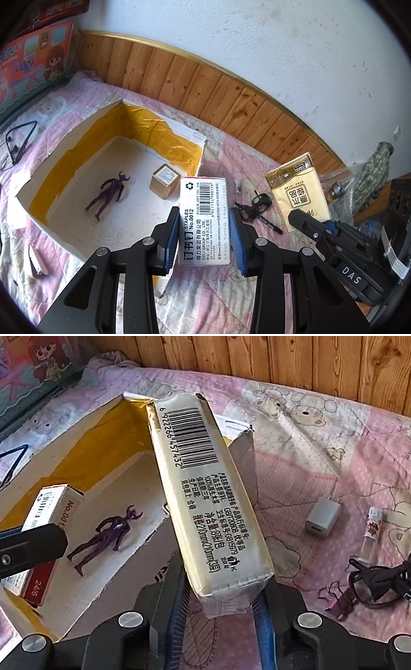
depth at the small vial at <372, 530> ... 345 mm
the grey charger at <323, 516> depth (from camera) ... 364 mm
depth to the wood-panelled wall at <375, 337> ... 418 mm
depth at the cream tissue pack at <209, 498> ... 98 mm
